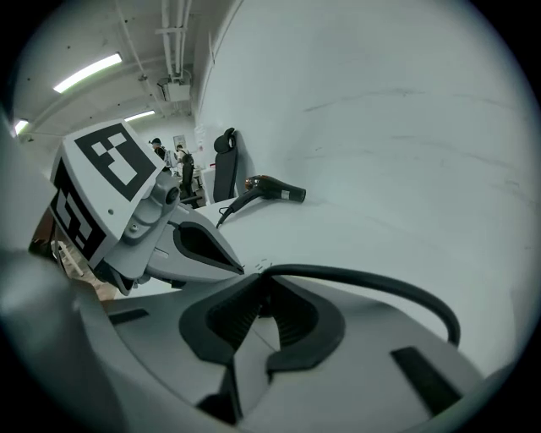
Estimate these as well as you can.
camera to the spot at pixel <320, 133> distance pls Depth: 13.8in.
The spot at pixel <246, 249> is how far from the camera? Depth: 9.8in.
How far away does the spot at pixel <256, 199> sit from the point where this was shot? Maybe 20.0in.
